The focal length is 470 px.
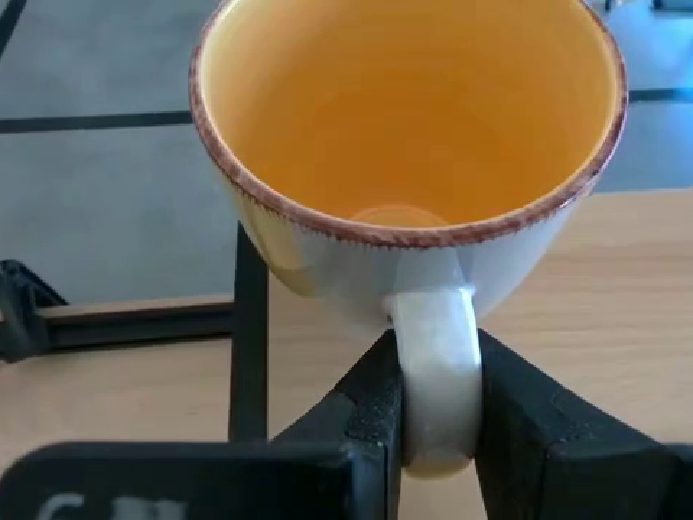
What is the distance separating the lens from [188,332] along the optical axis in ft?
1.111

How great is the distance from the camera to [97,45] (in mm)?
1786

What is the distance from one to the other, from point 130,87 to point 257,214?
181.9 centimetres

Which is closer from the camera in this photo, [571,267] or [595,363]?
[595,363]

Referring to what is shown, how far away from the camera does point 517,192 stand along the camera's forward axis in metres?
0.126

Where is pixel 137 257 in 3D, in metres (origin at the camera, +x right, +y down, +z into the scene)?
(-0.550, -0.005, 1.291)

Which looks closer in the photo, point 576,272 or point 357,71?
point 357,71

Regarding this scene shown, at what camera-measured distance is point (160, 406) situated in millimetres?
319

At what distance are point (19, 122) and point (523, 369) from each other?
1874mm

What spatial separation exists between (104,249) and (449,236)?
1392mm

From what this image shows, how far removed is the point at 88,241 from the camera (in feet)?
4.318

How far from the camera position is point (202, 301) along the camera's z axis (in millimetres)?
348

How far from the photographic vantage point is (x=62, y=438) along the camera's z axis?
1.010ft

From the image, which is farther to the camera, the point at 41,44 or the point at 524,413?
the point at 41,44

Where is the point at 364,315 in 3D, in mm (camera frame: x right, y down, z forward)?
(4, 12, 104)

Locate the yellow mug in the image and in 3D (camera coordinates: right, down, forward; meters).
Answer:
(406,130), at (0.019, -0.040, 0.145)

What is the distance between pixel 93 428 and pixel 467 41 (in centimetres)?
31.8

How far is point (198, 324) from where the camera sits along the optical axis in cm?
34.2
